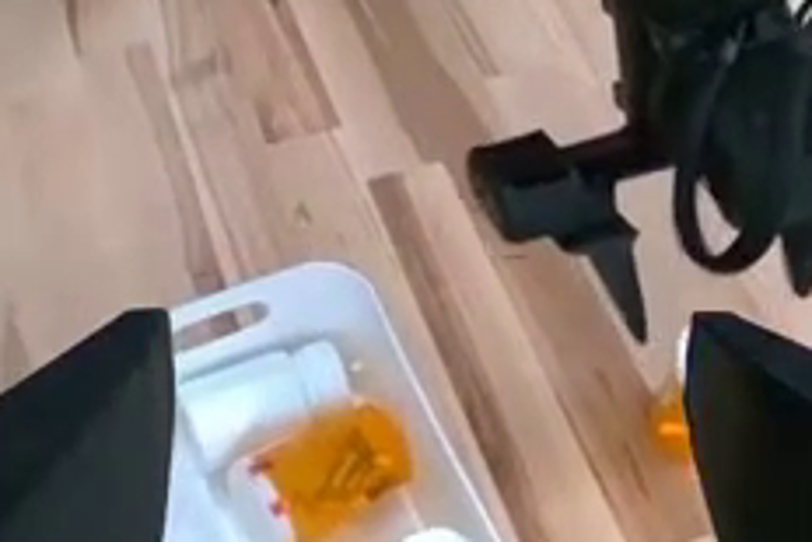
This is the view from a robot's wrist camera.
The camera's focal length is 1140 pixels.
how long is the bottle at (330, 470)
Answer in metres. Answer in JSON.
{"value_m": 0.081}
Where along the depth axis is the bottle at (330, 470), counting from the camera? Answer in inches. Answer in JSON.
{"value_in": 19.3}
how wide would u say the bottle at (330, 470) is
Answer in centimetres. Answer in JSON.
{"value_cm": 4.5}
